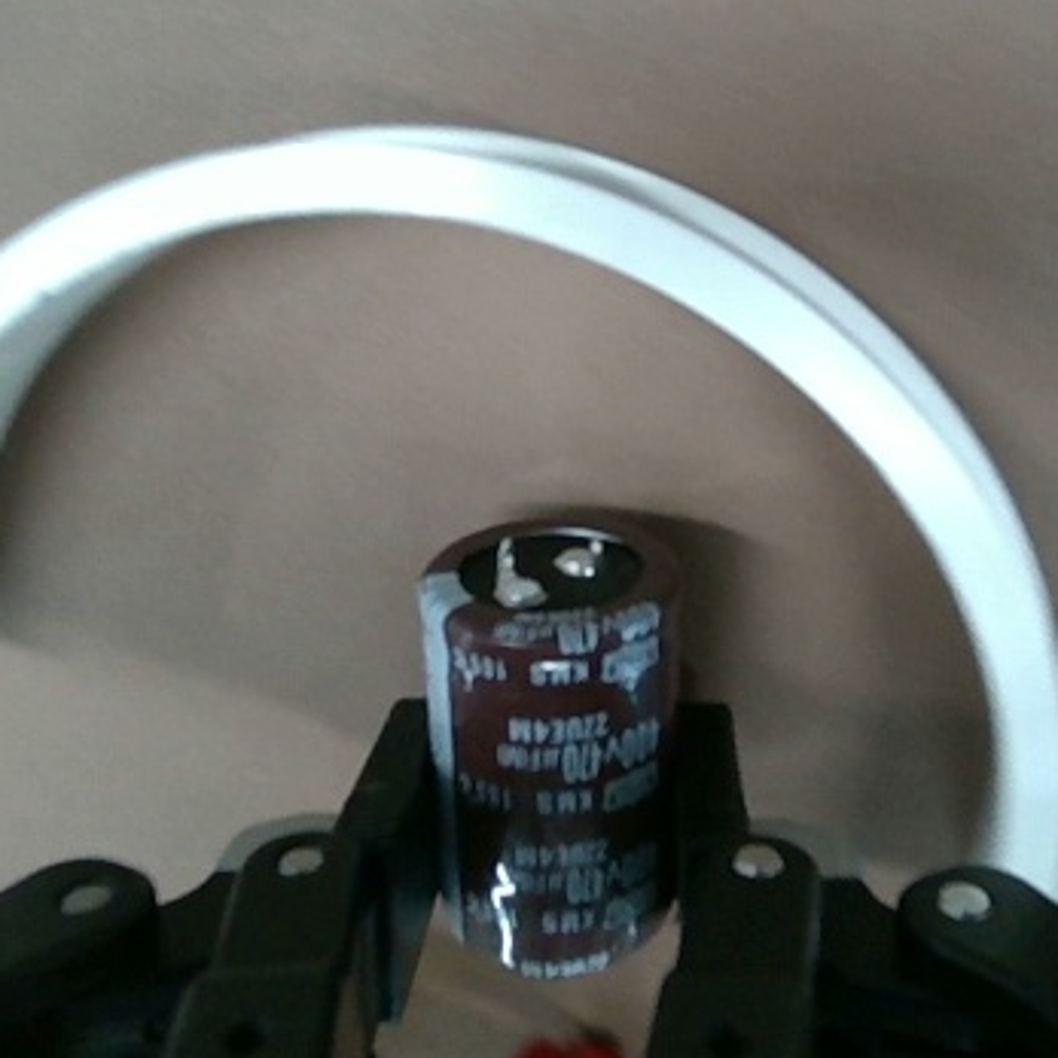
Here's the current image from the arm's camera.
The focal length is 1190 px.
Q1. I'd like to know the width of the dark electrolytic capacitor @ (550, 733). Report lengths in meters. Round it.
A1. 0.03 m or so.

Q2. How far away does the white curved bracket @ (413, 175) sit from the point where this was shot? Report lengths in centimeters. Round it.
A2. Approximately 12 cm.

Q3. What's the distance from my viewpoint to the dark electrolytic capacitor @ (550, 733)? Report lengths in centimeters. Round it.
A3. The camera is 13 cm from the dark electrolytic capacitor @ (550, 733).

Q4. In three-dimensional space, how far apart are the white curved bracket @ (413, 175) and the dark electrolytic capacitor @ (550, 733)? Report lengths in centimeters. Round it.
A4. They're about 6 cm apart.

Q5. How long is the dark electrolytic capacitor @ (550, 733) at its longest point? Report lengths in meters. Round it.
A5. 0.05 m end to end.

